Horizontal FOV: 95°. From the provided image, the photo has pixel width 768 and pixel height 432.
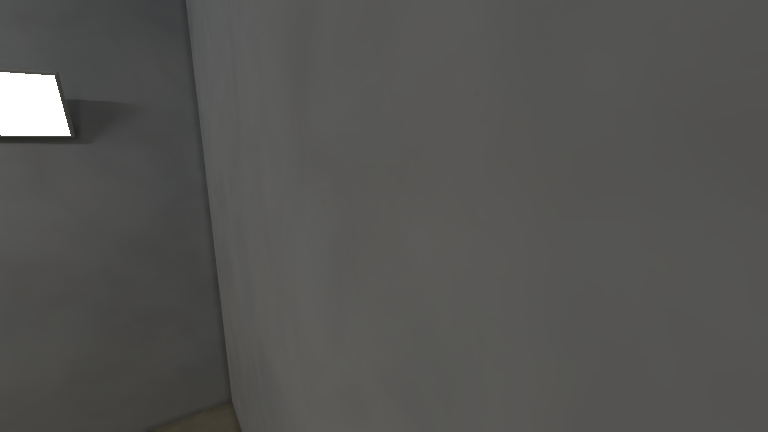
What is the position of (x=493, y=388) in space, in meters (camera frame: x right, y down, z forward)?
(0.093, 0.146, 0.302)

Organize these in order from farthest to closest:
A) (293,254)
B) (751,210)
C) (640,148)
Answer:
(293,254)
(640,148)
(751,210)

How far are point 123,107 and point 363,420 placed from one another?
2278 millimetres

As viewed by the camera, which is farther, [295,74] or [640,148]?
[295,74]

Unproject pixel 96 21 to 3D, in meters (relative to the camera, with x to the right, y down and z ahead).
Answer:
(-1.587, -1.074, 1.963)

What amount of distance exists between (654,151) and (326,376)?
639mm

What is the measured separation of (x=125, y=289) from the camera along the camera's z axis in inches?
80.32

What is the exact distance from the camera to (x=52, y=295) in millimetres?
1879

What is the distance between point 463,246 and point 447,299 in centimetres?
6.0

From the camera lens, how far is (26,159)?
71.77 inches

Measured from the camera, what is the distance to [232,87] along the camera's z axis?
117.1 centimetres

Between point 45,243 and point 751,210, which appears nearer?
point 751,210

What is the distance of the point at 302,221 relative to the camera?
2.276 ft

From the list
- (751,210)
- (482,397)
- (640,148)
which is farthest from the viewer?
(482,397)

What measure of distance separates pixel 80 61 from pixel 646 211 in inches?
103.54

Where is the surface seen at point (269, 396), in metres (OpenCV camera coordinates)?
(-0.382, 0.602, 1.186)

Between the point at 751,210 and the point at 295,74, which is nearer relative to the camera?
the point at 751,210

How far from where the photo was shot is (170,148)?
2148 mm

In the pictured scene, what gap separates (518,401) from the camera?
28.0 cm

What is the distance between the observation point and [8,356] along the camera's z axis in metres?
1.795

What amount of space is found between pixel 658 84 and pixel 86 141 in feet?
8.268

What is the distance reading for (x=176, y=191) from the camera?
7.107 ft

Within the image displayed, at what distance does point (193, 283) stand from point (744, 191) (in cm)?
249.9
